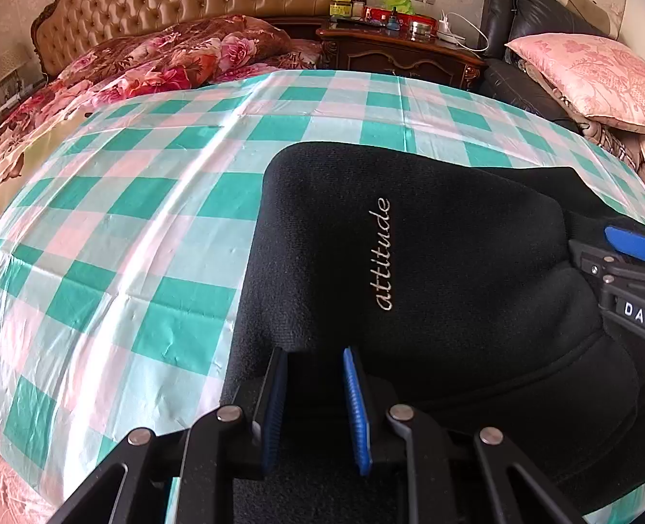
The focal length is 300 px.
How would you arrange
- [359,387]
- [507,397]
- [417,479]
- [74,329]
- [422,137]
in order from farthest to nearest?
[422,137]
[74,329]
[507,397]
[359,387]
[417,479]

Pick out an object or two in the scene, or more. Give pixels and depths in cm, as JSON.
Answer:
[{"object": "floral quilt", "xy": [174, 60], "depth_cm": 61.2}, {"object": "dark wooden nightstand", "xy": [396, 50], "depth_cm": 79.5}, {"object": "green checked sheet", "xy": [126, 258], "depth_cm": 19.9}]

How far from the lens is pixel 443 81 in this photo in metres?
0.852

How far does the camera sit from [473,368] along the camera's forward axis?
0.121 metres

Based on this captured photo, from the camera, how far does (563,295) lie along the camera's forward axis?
13.5 centimetres

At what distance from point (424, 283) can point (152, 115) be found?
1.518ft

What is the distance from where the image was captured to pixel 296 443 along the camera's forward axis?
103mm

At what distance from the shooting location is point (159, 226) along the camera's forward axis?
21.7 centimetres

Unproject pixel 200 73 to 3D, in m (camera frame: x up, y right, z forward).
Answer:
(0.514, -0.320, 0.637)

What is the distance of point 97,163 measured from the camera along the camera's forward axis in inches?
11.44

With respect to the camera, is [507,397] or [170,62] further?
[170,62]

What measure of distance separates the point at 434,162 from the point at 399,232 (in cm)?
6.0

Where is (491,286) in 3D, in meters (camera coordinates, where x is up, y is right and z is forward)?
(-0.012, 0.092, 0.144)

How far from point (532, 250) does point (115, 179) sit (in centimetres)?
39.0

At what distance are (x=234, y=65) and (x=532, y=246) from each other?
0.933 metres

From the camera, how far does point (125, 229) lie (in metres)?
0.220

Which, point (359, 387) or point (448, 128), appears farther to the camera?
point (448, 128)

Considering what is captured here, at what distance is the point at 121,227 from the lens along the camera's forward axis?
22.0 cm
